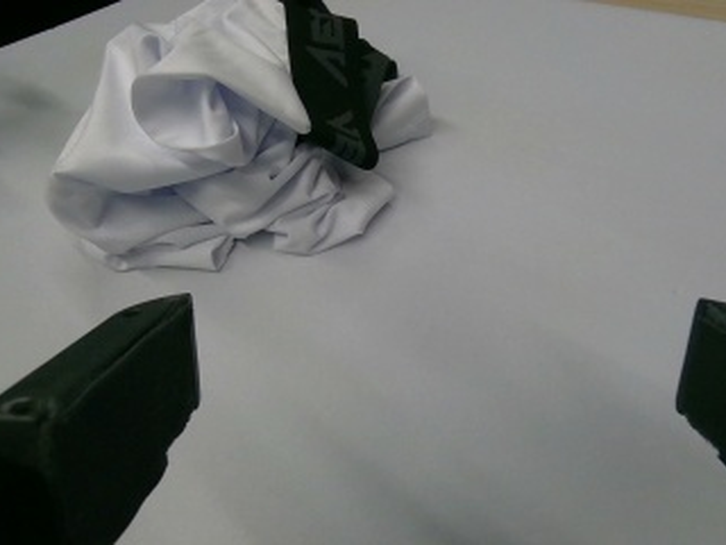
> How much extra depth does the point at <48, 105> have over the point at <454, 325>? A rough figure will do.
Approx. 20 centimeters.
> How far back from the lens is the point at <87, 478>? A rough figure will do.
Approx. 6 centimeters.
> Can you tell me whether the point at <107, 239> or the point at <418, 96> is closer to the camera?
The point at <107, 239>.
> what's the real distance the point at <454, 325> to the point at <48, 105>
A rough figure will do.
Approx. 37 centimeters.
